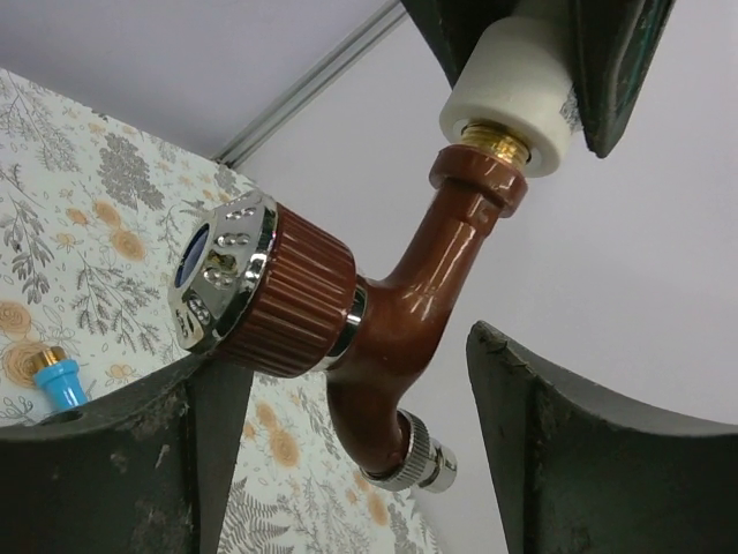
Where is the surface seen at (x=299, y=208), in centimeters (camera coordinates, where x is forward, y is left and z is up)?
(81.2, 12.2, 12.6)

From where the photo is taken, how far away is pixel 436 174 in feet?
0.415

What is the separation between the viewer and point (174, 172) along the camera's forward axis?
641 millimetres

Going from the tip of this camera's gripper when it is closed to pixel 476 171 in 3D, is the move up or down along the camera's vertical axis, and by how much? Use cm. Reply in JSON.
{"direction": "up", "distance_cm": 4.6}

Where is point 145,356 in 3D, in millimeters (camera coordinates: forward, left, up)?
(419, 206, -72)

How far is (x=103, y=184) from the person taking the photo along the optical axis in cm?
50.3

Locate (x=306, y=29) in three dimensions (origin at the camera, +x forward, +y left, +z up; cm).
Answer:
(70.1, 9.5, 38.9)

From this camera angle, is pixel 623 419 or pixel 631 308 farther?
pixel 631 308

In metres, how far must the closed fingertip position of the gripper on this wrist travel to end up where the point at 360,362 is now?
0.040

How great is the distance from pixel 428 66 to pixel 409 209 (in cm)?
23.4

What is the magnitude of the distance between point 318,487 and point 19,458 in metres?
0.515

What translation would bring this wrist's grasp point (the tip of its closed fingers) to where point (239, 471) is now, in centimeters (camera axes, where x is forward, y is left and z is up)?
(28.3, 12.1, -16.8)

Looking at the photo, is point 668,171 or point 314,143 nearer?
point 668,171

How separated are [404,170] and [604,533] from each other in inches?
27.52

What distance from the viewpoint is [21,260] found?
1.210ft

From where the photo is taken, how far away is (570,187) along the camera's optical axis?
2.081ft

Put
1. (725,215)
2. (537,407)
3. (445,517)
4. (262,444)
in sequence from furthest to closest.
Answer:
(445,517) > (725,215) > (262,444) > (537,407)

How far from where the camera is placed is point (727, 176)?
0.560 metres

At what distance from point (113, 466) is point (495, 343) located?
0.092 m

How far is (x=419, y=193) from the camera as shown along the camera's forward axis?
72.3 cm

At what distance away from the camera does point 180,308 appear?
0.324 ft

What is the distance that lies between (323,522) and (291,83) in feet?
2.226

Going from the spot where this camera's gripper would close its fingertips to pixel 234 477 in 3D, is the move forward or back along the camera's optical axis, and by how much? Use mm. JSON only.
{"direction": "forward", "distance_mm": 274}

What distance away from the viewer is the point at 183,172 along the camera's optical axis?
2.174 feet

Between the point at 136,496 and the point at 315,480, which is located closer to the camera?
the point at 136,496

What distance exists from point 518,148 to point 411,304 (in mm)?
52

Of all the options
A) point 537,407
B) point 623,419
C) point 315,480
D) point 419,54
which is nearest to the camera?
point 623,419
